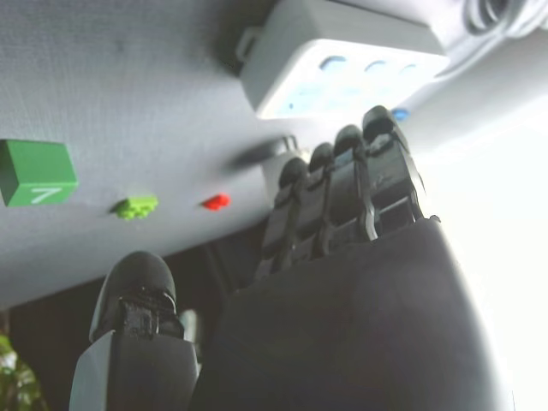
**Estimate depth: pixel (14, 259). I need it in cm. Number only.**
32.2

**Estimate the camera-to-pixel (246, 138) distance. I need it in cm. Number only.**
30.4

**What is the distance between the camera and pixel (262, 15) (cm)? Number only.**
15.9

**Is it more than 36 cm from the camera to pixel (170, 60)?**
No.

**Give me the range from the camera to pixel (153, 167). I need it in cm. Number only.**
27.0

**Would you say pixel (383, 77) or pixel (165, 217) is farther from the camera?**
pixel (165, 217)

